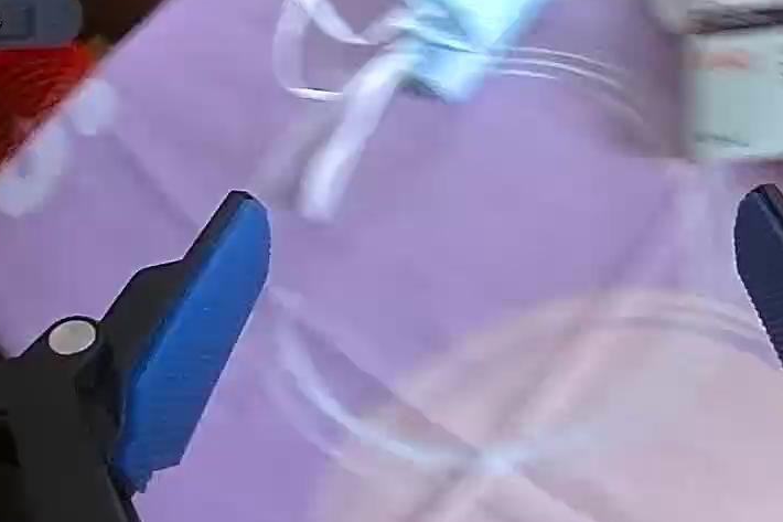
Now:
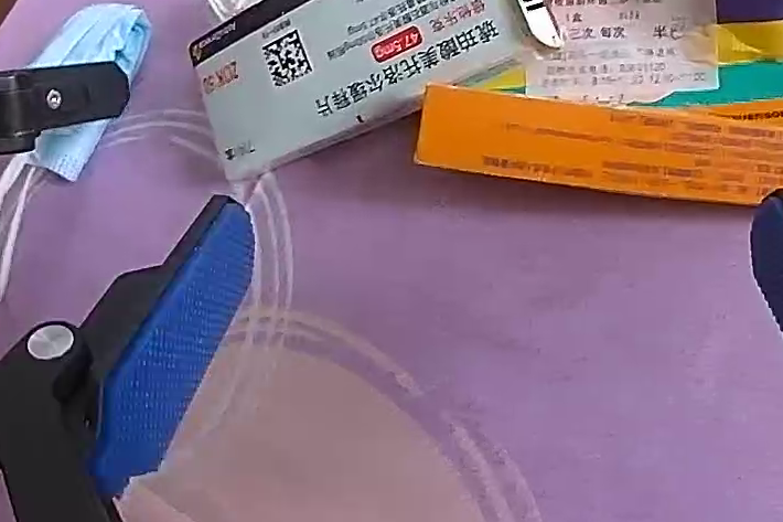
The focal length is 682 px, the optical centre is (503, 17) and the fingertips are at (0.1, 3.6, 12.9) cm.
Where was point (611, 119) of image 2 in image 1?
out of view
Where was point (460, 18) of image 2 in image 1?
out of view
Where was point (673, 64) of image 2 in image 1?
out of view
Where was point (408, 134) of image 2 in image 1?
out of view
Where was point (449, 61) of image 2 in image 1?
out of view
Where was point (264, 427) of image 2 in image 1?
[689, 419]
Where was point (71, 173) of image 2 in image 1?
[458, 94]
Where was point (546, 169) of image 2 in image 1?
out of view
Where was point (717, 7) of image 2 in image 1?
out of view
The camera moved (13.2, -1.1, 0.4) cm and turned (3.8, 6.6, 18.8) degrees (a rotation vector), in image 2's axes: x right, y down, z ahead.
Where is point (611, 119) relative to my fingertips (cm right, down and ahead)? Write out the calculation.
Same point in image 1: out of view, so can't triangulate
Estimated depth: about 16.3 cm
Right of the camera = (x - centre x) * depth / focal length = (611 - 503) * 16.3 / 682 = 2.6 cm
Down from the camera = (y - centre y) * depth / focal length = (119 - 17) * 16.3 / 682 = 2.4 cm
From the fingertips = (right, down, depth) - fingertips = (2.6, 2.4, 16.3) - (0.1, 3.6, 12.9) = (2.5, -1.2, 3.4) cm
Between the fingers? no
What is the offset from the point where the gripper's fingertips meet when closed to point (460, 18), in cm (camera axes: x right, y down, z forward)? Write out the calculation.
Same point in image 1: out of view, so can't triangulate
Estimated depth: about 17.4 cm
Right of the camera = (x - centre x) * depth / focal length = (460 - 503) * 17.4 / 682 = -1.1 cm
Down from the camera = (y - centre y) * depth / focal length = (18 - 17) * 17.4 / 682 = 0.0 cm
From the fingertips = (right, down, depth) - fingertips = (-1.1, 0.0, 17.4) - (0.1, 3.6, 12.9) = (-1.2, -3.6, 4.5) cm
Between the fingers? no
